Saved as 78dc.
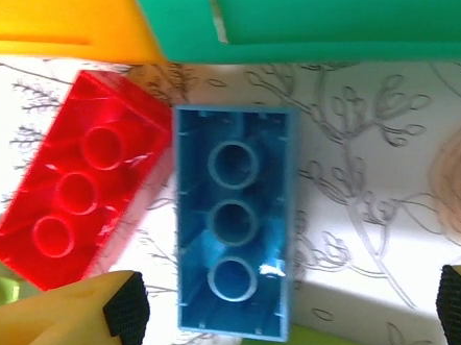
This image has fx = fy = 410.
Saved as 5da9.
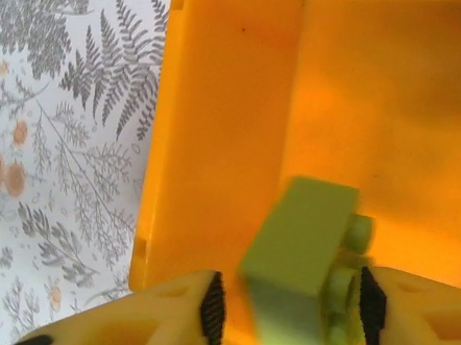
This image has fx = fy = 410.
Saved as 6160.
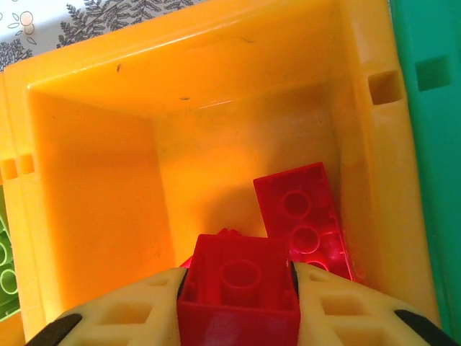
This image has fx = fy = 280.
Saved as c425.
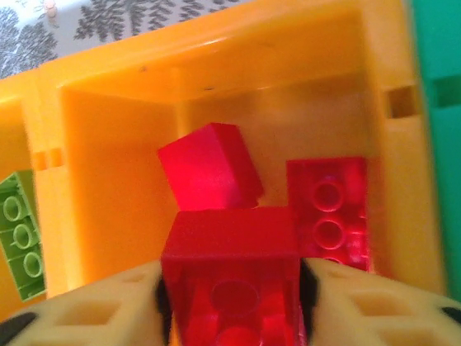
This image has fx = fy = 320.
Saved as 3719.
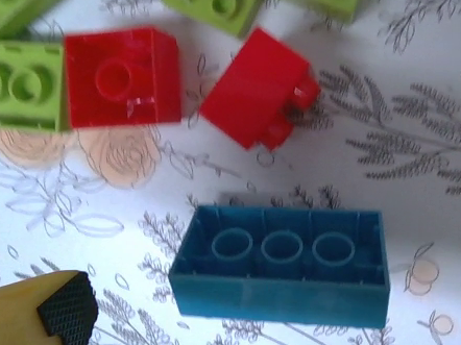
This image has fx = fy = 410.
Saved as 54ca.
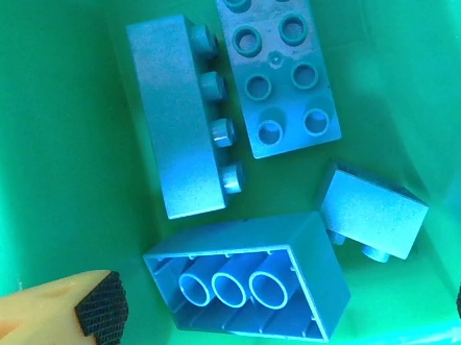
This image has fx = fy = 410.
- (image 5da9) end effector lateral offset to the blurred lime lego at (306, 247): 0.3cm right
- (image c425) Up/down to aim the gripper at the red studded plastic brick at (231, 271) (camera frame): Up
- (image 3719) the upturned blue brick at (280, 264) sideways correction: 0.3cm left
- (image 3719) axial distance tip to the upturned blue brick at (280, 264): 2.3cm
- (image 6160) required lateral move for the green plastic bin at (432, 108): Right
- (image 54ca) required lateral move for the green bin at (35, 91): Left
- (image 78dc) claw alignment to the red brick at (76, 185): 6.4cm left and 0.6cm up
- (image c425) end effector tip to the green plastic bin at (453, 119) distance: 6.8cm
